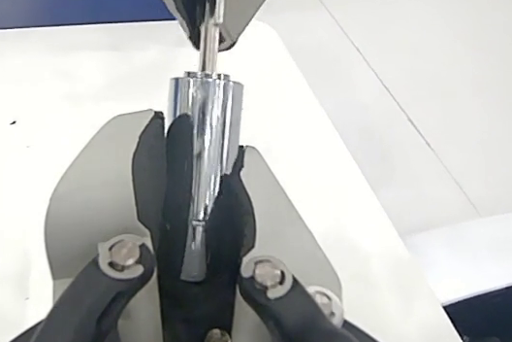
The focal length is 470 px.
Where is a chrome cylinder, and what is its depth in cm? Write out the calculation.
Pixel: (208, 100)
Opposite edges: (193, 280), (207, 74)
Size in the image = sqrt((207 - 193)^2 + (280 - 74)^2) = 206 px
Actual size ≈ 4.8 cm
Distance = focal length * actual size / size in the image = 470 * 4.8 / 206 = 11.0 cm
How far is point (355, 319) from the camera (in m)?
0.375
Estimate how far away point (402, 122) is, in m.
1.513
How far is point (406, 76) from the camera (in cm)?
168.7
